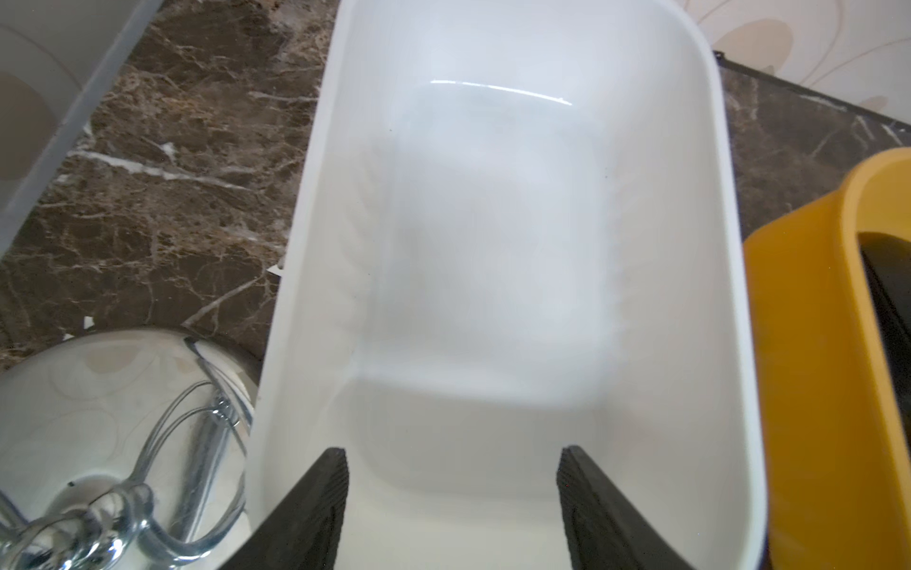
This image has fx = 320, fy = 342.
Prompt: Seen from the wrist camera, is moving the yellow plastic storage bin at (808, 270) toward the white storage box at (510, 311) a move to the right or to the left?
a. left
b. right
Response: a

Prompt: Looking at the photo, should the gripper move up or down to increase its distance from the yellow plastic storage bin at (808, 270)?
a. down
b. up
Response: a

